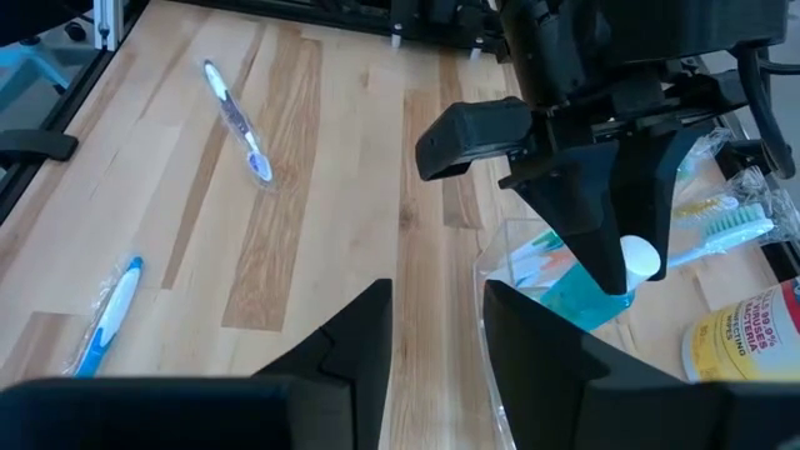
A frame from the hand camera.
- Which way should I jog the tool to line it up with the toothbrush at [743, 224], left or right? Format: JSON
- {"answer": "right"}
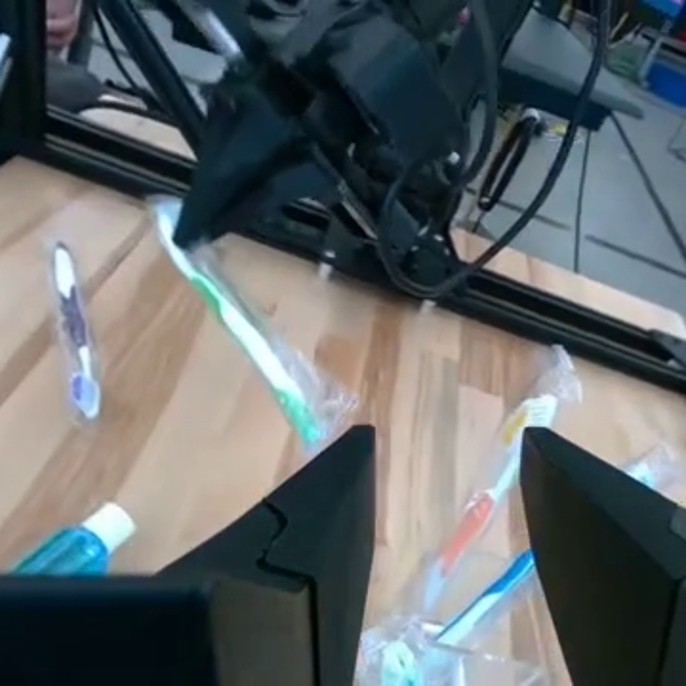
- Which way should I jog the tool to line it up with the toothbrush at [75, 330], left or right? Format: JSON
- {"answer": "left"}
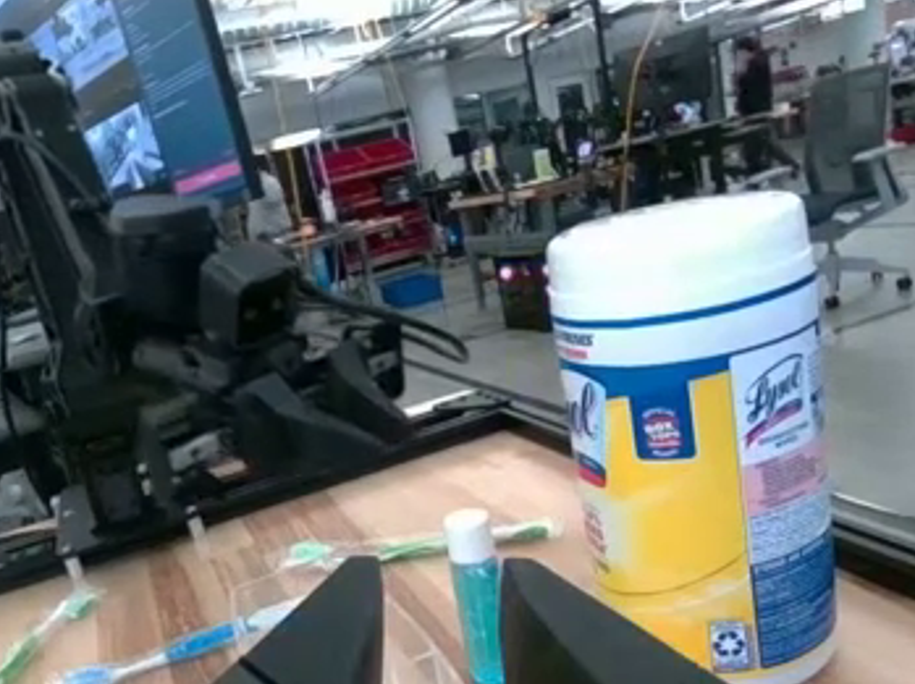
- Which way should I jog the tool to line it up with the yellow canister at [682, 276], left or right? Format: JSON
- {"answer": "right"}
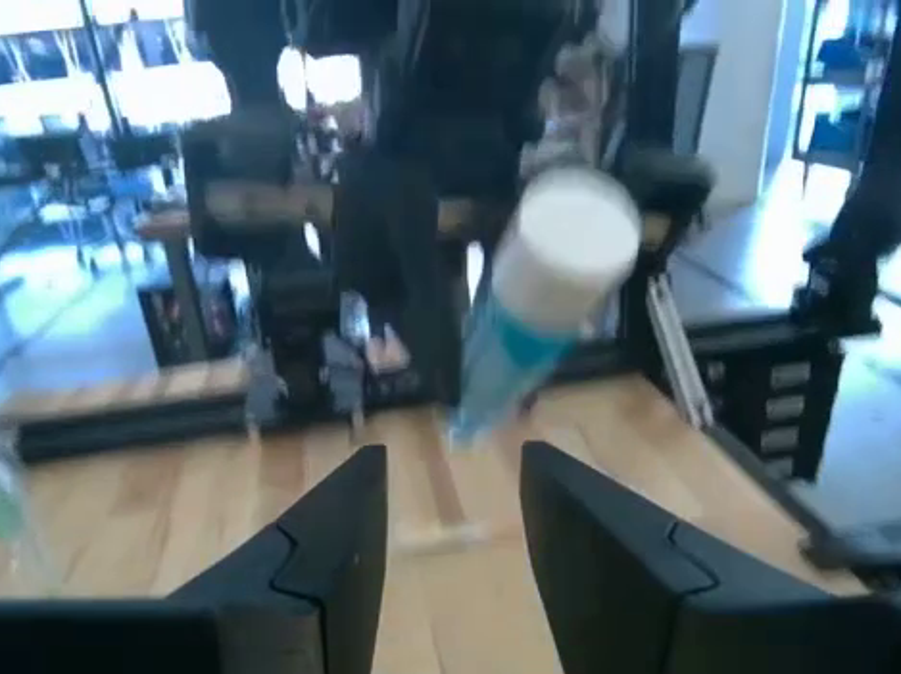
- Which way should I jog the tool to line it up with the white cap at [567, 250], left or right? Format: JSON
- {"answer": "right"}
